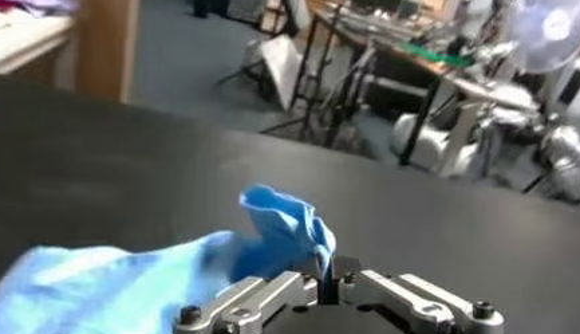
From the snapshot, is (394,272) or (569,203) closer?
(394,272)

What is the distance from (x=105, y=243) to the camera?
35.6 cm

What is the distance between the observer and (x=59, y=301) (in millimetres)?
268

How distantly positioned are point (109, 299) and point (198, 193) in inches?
7.69

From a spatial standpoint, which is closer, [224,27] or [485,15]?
[485,15]

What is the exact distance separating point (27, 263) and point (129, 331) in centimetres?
9.2

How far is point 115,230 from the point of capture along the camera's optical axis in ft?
1.221

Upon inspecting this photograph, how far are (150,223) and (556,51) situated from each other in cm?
163.2

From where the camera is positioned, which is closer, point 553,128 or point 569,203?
point 553,128

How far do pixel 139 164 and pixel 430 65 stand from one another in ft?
5.112

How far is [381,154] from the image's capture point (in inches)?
118.54

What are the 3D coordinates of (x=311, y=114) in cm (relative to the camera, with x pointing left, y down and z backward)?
(-13.8, -33.0, -279.6)

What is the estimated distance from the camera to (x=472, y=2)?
261.7 cm

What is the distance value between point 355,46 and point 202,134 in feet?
5.798

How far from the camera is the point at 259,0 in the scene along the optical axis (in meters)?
5.741

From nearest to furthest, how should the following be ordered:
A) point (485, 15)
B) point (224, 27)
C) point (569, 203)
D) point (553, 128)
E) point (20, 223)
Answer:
point (20, 223), point (553, 128), point (569, 203), point (485, 15), point (224, 27)

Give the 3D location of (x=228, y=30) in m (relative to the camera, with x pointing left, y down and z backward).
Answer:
(0.733, -1.633, -5.301)

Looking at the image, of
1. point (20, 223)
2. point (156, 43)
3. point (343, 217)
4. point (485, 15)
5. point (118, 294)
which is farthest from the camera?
point (156, 43)

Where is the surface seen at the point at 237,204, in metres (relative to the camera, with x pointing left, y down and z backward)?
(0.054, 0.039, -0.460)

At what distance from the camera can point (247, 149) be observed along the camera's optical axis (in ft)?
1.931

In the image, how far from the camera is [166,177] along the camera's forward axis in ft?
1.538

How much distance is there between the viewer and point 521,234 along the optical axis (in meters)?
0.589

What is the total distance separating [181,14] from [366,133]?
3230mm
